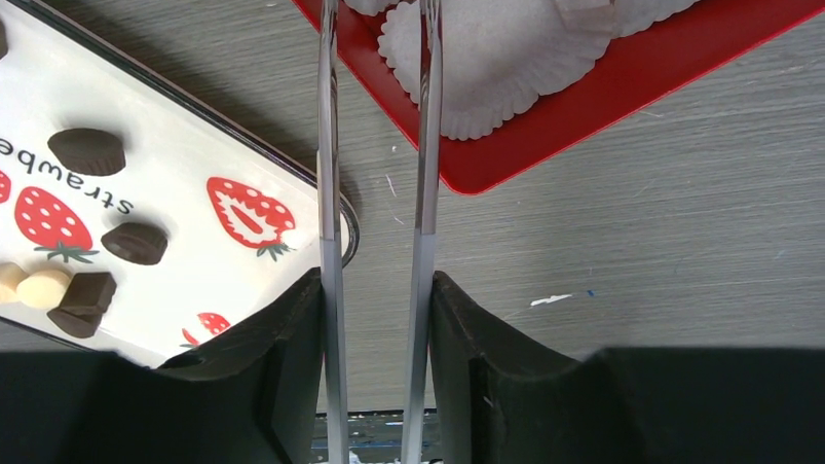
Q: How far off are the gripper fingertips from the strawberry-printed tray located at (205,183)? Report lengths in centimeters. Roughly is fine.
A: My estimate: 15 cm.
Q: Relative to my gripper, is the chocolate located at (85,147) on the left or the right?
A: Left, no doubt.
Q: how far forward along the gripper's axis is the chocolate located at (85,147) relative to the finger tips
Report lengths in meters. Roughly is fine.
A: About 0.09 m, forward only.
